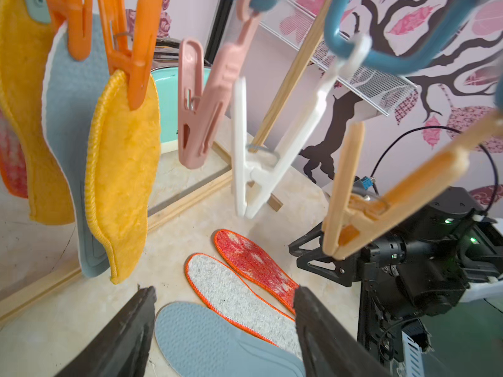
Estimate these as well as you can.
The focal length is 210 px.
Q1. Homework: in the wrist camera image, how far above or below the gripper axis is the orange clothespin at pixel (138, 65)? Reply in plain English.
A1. In the gripper's frame, the orange clothespin at pixel (138, 65) sits relative to its pointing line, up or down, at 8.8 cm up.

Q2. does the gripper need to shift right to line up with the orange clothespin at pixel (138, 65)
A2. no

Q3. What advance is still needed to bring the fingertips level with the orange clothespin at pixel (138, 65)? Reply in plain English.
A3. The axial distance from the jaws to the orange clothespin at pixel (138, 65) is 7.0 cm.

